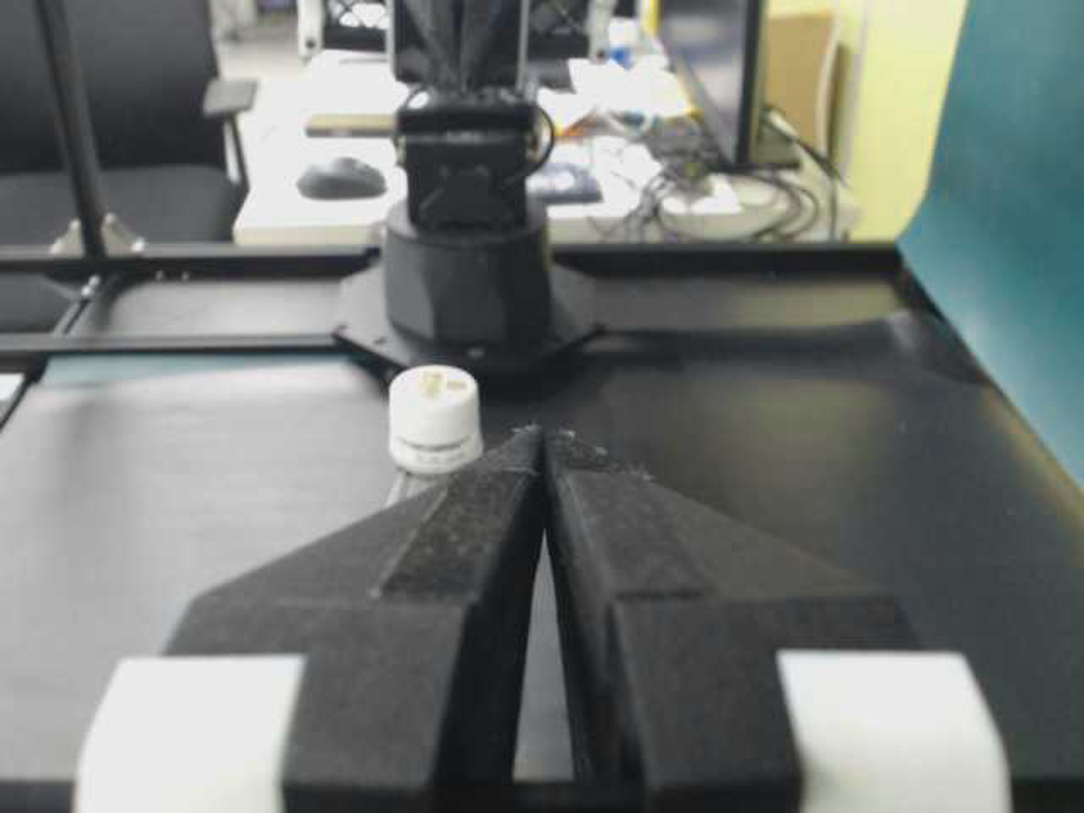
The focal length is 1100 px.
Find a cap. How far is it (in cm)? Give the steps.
Pixel: (432, 419)
Opposite edges: (388, 423), (480, 423)
Span in pixels = 480 − 388 = 92 px
Actual span ≈ 3.2 cm
Distance = focal length × actual span ÷ span in pixels = 1100 × 3.2 ÷ 92 = 38.3 cm
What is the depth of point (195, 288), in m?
0.962
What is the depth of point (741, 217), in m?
1.164
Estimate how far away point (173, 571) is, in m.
0.612
